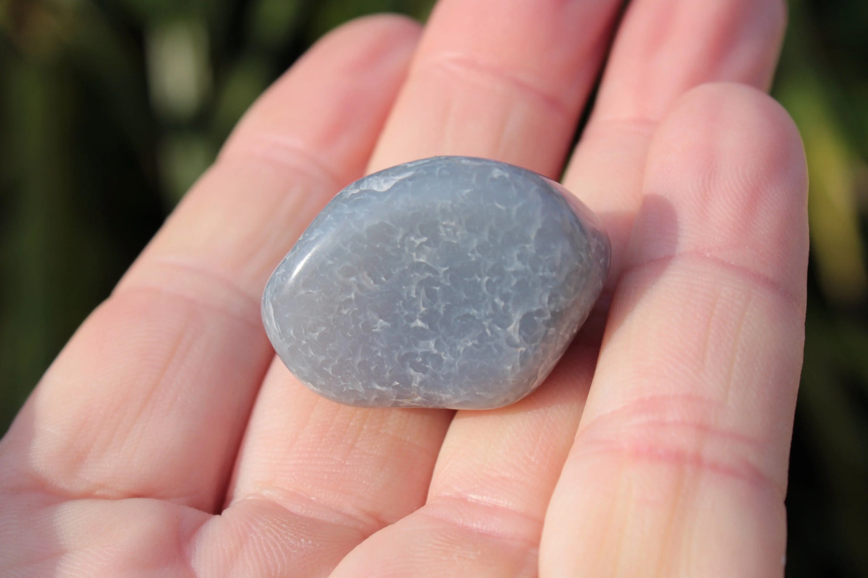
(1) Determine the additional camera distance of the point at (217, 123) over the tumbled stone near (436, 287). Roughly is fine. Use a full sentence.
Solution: Behind the tumbled stone near (436, 287), at a greater camera distance, sits the point at (217, 123), by 5 cm.
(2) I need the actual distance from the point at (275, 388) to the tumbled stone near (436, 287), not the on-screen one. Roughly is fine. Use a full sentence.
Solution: Taking depth into account, the point at (275, 388) and the tumbled stone near (436, 287) are 2 cm apart.
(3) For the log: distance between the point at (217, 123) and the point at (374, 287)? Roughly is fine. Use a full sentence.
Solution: The segment joining the point at (217, 123) and the point at (374, 287) has a length of 6 cm.
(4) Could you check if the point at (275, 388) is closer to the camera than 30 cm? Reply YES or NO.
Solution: YES.
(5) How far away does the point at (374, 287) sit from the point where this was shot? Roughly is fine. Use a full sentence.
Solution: Seen from the camera, the point at (374, 287) lies at a depth of 10 cm.
